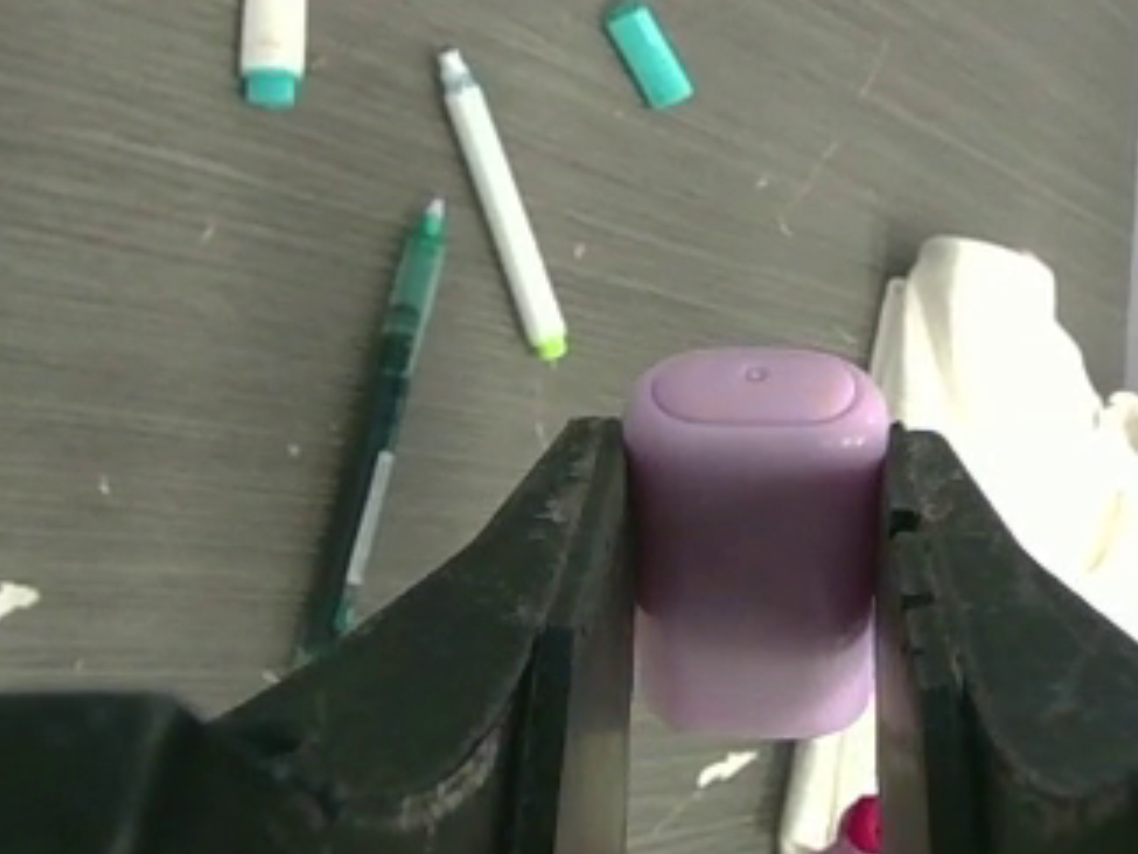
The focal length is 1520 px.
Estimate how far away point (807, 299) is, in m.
0.493
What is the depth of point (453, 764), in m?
0.071
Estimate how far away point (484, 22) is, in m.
0.379
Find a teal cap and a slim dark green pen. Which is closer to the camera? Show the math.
Teal cap: pixel (632, 22), depth ≈ 41.4 cm
Slim dark green pen: pixel (351, 530), depth ≈ 33.6 cm
Compare the depths: 33.6 < 41.4
Closer: slim dark green pen
